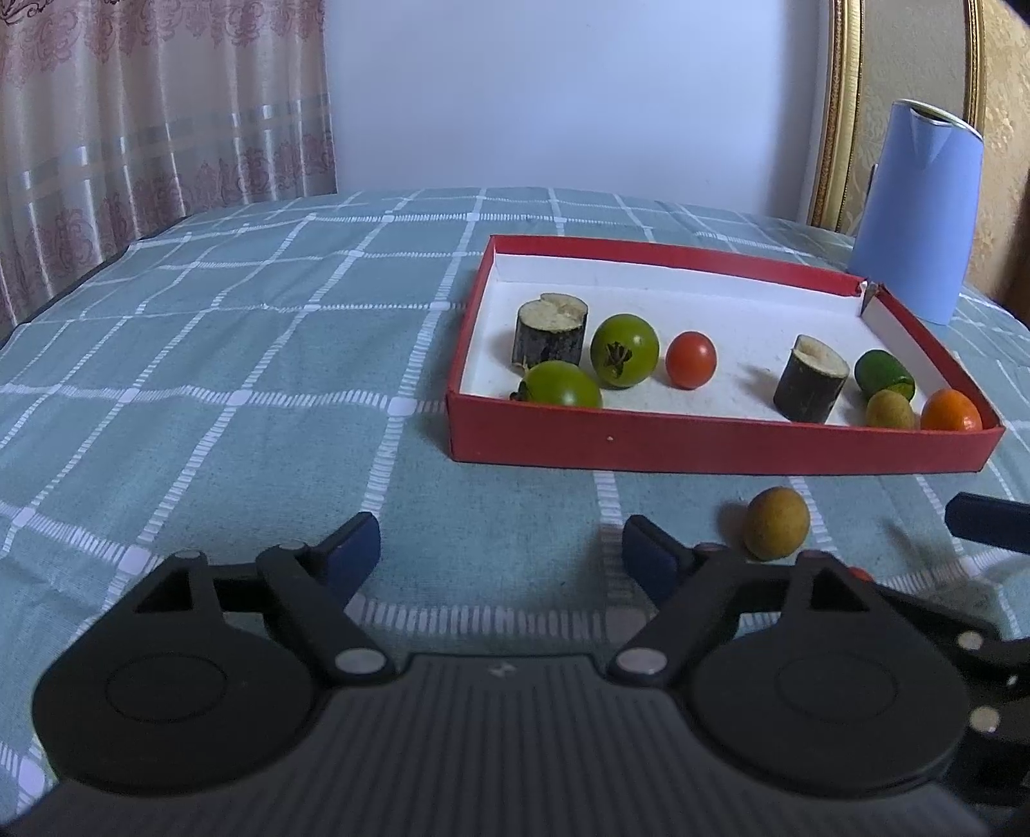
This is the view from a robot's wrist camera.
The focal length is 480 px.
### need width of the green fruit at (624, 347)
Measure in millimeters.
33 millimeters wide.

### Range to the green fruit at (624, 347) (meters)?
0.213 meters or so.

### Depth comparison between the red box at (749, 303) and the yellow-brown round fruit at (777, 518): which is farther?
The red box is more distant.

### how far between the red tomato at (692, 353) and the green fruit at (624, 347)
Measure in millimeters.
I get 37 millimeters.

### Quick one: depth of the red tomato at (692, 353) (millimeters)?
219 millimeters.

